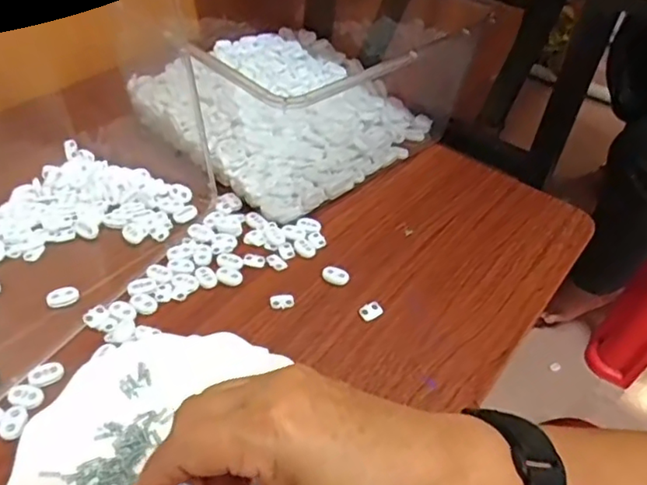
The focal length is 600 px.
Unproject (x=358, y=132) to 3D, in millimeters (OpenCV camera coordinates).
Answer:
(37, -115, 619)

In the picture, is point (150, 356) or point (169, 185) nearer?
point (150, 356)

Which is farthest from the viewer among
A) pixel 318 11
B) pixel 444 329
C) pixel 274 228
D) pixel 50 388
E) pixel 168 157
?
pixel 318 11

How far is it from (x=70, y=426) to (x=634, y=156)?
769mm

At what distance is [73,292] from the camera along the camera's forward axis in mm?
453

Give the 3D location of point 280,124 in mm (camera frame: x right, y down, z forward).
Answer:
(-43, -118, 595)

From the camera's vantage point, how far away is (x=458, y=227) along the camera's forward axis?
554 mm

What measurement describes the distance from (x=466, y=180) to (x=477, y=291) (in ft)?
0.472

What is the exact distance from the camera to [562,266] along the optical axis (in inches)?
21.08

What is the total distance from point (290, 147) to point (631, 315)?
81.2 cm

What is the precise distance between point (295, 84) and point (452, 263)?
0.260 m

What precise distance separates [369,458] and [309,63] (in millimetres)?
523

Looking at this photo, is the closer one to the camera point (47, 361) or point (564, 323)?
point (47, 361)

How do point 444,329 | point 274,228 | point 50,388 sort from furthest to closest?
point 274,228 → point 444,329 → point 50,388

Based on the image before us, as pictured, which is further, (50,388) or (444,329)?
(444,329)

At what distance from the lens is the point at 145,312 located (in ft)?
1.492

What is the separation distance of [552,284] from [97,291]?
38.1 centimetres

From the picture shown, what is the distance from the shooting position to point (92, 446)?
0.367 m

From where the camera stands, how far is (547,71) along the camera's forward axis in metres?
0.658

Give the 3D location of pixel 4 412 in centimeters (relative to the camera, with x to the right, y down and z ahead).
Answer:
(-20.4, 10.9, 38.3)

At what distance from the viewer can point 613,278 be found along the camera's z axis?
3.299ft

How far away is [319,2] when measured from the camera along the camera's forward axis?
76.1 centimetres

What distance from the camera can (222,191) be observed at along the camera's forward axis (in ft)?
1.847
